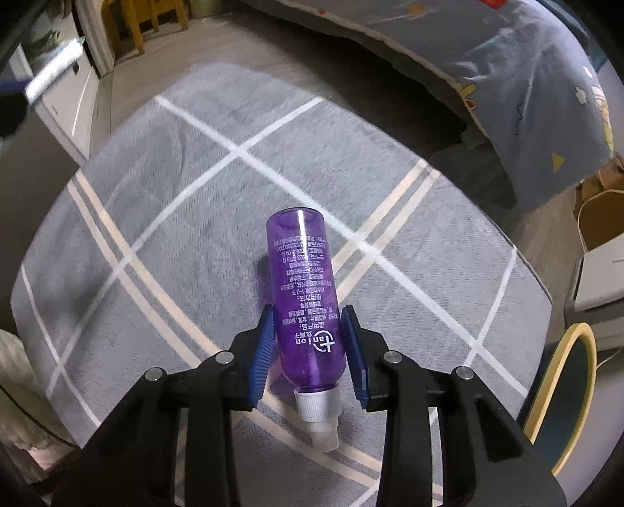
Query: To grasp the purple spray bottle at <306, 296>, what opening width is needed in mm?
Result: 29 millimeters.
